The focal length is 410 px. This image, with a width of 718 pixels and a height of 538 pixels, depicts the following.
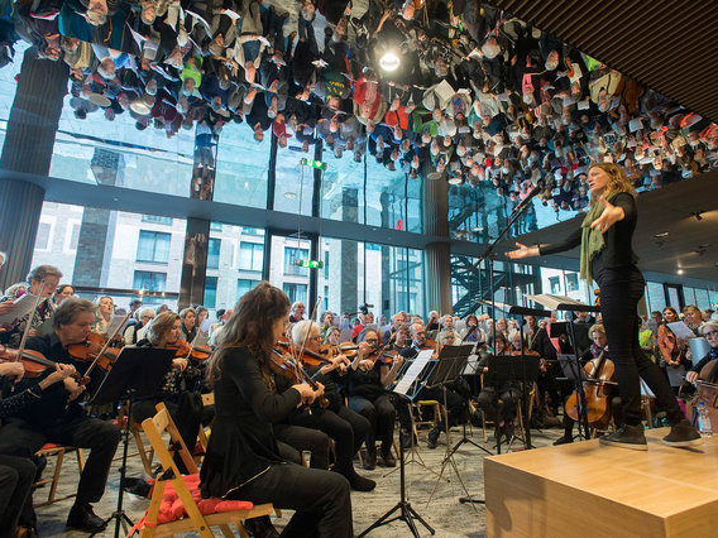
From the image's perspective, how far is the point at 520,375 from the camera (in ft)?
13.1

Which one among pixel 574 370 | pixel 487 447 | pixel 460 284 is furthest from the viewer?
pixel 460 284

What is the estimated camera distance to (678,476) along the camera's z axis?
1.69 metres

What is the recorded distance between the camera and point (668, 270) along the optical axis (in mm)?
13473

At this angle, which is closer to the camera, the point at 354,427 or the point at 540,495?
the point at 540,495

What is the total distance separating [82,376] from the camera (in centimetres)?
272

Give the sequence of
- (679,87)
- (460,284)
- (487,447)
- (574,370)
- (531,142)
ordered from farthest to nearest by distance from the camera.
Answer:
(460,284)
(531,142)
(487,447)
(574,370)
(679,87)

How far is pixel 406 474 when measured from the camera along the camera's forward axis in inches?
145

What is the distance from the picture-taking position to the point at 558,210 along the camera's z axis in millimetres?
9549

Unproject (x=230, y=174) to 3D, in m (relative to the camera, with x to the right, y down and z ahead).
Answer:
(-2.64, -1.94, 8.41)

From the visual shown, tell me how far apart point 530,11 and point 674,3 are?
77cm

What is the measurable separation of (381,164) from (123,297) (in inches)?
256

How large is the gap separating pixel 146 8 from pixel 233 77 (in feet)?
6.17

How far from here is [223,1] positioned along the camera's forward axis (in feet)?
16.7

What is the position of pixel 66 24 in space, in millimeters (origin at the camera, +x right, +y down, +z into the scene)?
(-3630, -3037, 5095)

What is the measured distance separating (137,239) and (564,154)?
9.07 m

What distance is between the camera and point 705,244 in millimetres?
10517

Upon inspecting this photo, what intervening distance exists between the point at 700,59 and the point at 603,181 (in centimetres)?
130

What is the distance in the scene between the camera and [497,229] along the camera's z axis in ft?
36.6

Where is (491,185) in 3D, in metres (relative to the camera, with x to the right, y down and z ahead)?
(3.66, -2.33, 11.17)

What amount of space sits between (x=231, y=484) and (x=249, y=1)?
573cm

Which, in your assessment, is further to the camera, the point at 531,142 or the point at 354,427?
the point at 531,142
